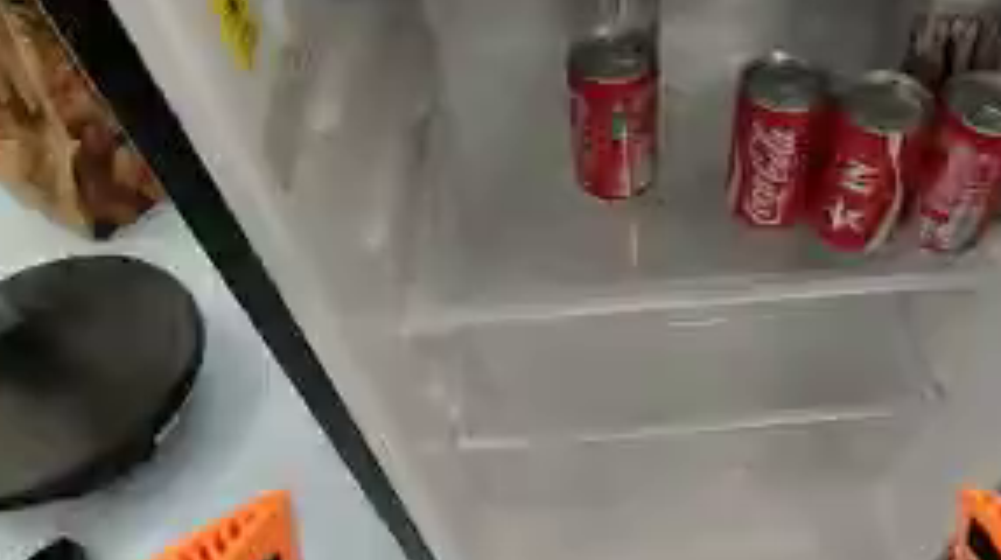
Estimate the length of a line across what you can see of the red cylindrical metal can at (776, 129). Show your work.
True span ≈ 10.5 cm
Edge pixels: (767, 227), (784, 56)
Span in the image = √((784 − 767)² + (227 − 56)²) = 172 px
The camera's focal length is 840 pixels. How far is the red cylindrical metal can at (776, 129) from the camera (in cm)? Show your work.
Depth = focal length × true span / span in the image = 840 × 10.5 / 172 = 51.3 cm
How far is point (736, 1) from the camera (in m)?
0.644
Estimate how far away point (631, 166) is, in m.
0.546
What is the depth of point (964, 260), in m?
0.532
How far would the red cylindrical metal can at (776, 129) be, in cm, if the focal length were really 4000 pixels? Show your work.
Depth = focal length × true span / span in the image = 4000 × 10.5 / 172 = 244.2 cm
